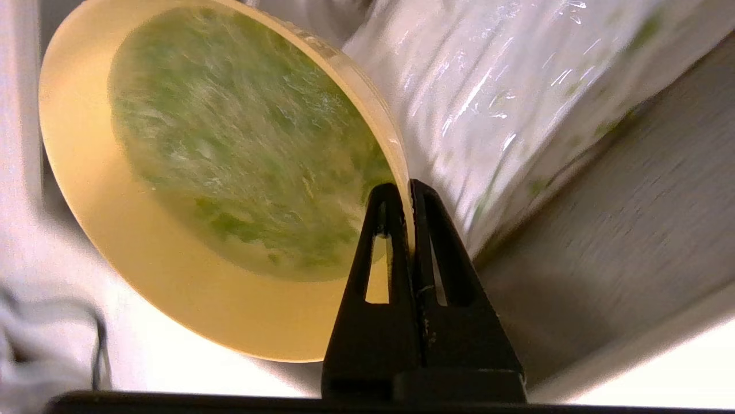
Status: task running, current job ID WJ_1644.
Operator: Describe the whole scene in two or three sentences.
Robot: A black gripper is pinching the rim of a yellow bowl that holds a cloudy liquid with green bits in it. Beside the bowl is a crinkled, shiny white plastic bag or wrapping with some green specks on it. A grey surface fills the lower right, and a blurry dark wire-like shape is at the lower left.
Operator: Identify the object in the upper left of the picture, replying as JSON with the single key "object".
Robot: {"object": "yellow bowl"}
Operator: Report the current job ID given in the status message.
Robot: Job ID WJ_1644
Operator: How far off is the surface at (x=220, y=184) from the bowl near (x=173, y=276)? Say it as you would aloud.
Robot: Five centimetres.
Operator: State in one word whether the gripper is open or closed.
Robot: Closed
